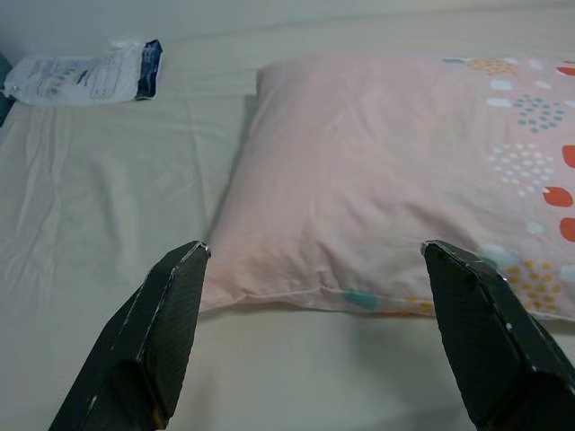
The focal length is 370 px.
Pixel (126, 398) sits 7 cm from the camera.
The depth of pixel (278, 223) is 35 cm.
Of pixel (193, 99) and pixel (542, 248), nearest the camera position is pixel (542, 248).
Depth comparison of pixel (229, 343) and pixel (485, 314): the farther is pixel (229, 343).
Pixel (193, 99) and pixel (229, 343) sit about 51 cm from each other.
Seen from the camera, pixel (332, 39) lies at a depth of 83 cm.
